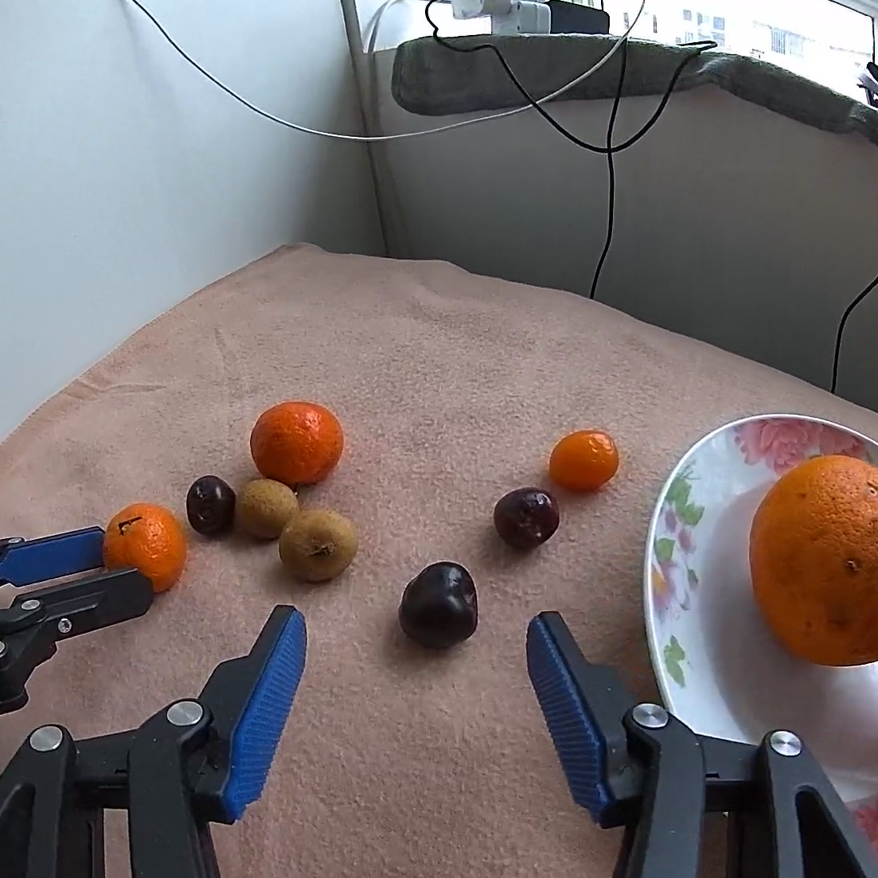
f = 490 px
- The dark purple fruit at column 525, row 514: how wide?
A. 0.3 inches
B. 1.7 inches
C. 0.9 inches
D. 0.5 inches
- C
- How far should the jaws open to grab the dark plum-like fruit at column 441, row 601?
A. 1.0 inches
B. 0.4 inches
C. 0.2 inches
- A
- Depth estimate for the dark plum-like fruit at column 441, row 601, please.
A. 5.8 inches
B. 8.9 inches
C. 13.7 inches
- A
